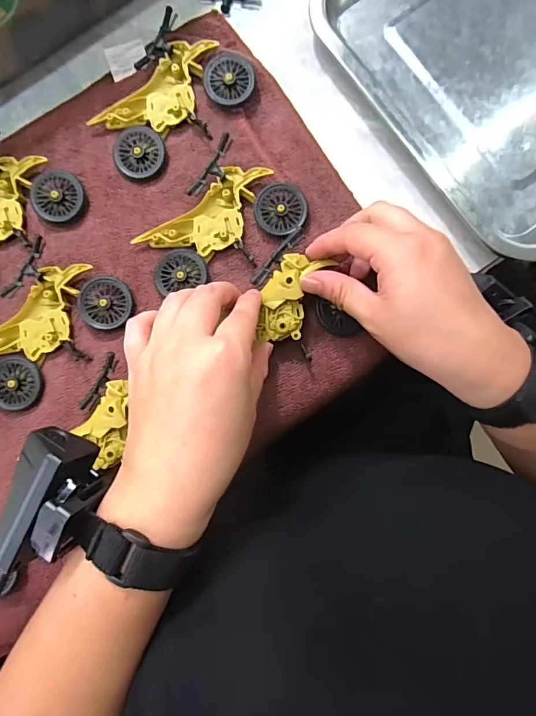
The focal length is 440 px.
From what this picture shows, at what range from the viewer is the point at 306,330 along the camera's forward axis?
312 millimetres

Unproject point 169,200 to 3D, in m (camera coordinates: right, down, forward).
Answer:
(-0.073, -0.116, 0.322)

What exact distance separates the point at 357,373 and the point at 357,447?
0.478 feet

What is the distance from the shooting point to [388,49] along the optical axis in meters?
0.330

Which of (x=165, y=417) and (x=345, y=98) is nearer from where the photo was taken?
(x=165, y=417)

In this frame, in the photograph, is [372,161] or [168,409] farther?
[372,161]

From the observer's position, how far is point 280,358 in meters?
0.311

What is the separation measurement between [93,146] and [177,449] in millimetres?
246

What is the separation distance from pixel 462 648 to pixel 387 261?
0.596 feet

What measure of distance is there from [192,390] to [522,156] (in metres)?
0.296

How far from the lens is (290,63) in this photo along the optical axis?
33.6 centimetres

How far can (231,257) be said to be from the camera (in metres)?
0.317

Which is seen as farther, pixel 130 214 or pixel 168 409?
pixel 130 214

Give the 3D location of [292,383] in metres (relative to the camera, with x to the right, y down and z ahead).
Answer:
(0.017, 0.018, 0.308)

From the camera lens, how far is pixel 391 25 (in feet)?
1.090

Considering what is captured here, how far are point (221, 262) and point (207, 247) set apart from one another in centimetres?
1.5

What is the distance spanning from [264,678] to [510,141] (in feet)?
1.219

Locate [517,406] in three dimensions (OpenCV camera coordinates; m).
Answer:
(0.135, 0.026, 0.236)

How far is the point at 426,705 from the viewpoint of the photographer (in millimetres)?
160

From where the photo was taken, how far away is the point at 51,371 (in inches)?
12.22

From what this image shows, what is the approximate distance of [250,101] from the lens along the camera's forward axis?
32.7cm
